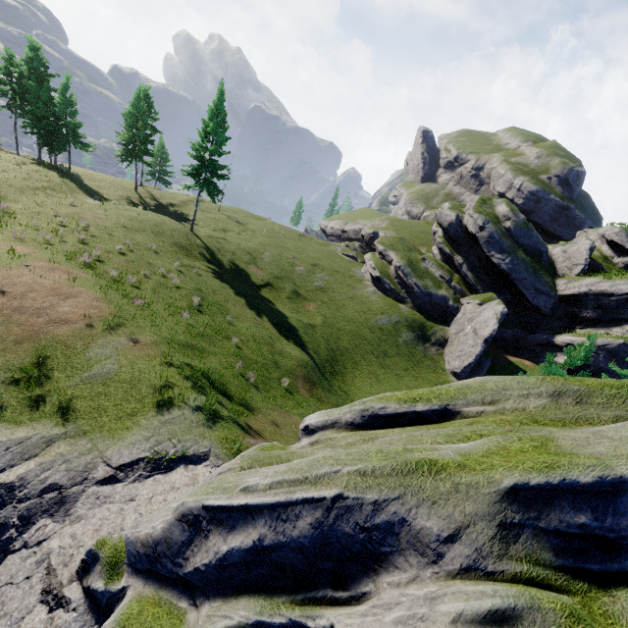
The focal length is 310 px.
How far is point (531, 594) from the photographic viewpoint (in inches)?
127

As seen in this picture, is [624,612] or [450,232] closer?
[624,612]

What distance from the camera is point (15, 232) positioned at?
2012 cm

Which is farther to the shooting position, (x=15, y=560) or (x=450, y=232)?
(x=450, y=232)

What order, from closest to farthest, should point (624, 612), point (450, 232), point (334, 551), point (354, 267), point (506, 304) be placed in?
point (624, 612) < point (334, 551) < point (506, 304) < point (450, 232) < point (354, 267)

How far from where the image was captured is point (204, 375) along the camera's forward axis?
586 inches

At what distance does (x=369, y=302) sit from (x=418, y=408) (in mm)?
33870

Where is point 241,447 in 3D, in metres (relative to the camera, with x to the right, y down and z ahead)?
(-2.50, 4.65, 10.90)

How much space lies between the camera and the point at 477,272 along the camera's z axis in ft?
134

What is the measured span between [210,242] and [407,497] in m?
36.7

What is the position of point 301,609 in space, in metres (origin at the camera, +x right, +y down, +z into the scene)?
(-0.17, 4.17, 4.43)

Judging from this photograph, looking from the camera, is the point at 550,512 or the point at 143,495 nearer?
the point at 550,512

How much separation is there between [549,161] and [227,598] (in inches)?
2937

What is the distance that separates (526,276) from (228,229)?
3884cm

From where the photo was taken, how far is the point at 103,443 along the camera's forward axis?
10.4 meters

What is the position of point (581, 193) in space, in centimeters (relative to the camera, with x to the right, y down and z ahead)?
(5099, -2292, 5988)

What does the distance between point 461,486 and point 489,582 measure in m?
0.94

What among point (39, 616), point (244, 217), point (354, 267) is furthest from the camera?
point (244, 217)

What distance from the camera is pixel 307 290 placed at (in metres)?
38.1

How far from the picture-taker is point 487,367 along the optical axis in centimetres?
3297

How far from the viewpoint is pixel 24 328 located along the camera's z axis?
525 inches

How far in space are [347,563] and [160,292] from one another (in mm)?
22077

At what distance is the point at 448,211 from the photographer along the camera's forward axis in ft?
138
